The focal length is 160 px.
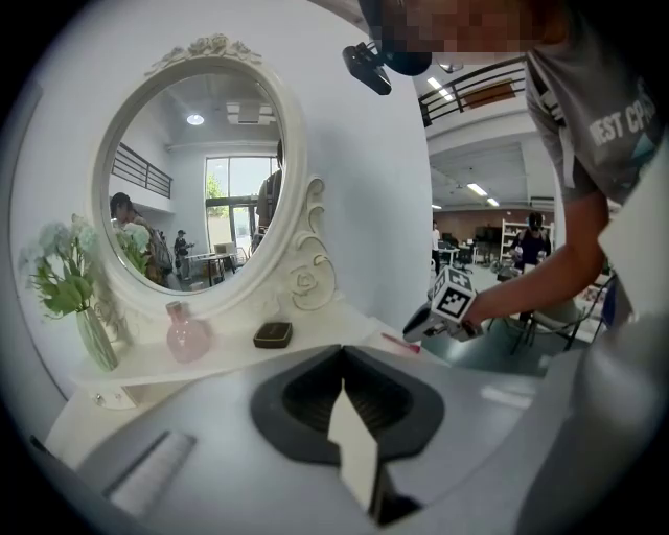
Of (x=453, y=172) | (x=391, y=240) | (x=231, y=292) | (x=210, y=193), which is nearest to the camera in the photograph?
(x=231, y=292)

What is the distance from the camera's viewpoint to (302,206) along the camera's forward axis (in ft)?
1.047

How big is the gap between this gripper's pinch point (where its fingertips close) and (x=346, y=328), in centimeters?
24.0

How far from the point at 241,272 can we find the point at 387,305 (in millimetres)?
522

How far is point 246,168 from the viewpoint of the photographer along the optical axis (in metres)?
2.788

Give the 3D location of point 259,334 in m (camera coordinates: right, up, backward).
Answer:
(-0.151, -0.131, -0.276)

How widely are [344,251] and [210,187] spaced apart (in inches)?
149.59

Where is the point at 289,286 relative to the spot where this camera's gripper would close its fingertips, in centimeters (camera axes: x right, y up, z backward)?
(-11.5, 1.1, -23.1)

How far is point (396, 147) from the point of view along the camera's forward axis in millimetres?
493

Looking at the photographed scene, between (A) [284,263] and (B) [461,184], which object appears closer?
(A) [284,263]

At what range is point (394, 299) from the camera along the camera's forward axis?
623 mm

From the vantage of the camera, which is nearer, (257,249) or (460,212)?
(257,249)

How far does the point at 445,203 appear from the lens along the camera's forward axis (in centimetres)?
421.0

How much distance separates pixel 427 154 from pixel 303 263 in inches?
31.22

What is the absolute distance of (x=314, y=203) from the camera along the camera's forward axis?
335 mm

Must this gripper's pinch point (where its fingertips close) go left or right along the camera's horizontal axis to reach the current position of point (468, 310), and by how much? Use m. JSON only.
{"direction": "right", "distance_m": 0.249}

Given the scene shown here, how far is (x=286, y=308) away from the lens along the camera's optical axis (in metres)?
0.353

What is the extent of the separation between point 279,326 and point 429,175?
34.06 inches

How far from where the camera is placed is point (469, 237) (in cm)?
419.9

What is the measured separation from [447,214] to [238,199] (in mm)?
6187

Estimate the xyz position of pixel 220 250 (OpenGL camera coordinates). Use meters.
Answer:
(-2.409, 0.366, -2.797)

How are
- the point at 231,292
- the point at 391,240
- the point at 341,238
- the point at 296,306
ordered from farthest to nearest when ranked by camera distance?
1. the point at 391,240
2. the point at 341,238
3. the point at 296,306
4. the point at 231,292

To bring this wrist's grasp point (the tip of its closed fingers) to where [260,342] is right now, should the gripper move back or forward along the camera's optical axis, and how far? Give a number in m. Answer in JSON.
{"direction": "forward", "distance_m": 0.152}

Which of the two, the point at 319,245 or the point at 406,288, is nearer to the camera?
the point at 319,245

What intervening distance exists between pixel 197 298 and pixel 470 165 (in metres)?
4.576

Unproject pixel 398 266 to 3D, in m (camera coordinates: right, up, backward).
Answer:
(0.243, 0.004, -0.599)

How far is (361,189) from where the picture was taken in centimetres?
44.7
